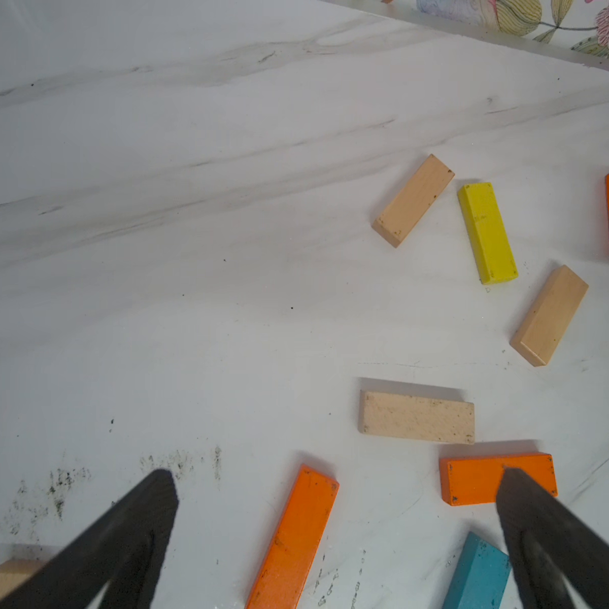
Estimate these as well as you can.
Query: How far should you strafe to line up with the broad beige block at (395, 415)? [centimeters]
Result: Roughly 4.2 cm to the right.
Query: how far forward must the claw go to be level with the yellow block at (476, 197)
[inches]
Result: The yellow block at (476, 197) is 10.1 in ahead.
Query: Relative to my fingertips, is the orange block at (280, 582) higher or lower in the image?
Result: The orange block at (280, 582) is lower in the image.
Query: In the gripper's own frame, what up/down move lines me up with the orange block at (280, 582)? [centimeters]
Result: Move 16.0 cm down.
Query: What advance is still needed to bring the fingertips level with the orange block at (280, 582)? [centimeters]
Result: Around 5.4 cm forward.
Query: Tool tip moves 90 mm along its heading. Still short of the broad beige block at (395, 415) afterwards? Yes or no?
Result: yes
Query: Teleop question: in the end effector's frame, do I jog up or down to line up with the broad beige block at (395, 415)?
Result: It's down.
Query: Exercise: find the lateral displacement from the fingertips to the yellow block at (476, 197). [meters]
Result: Just about 0.127 m to the right.
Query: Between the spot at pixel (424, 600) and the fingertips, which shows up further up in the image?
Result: The fingertips are further up in the image.
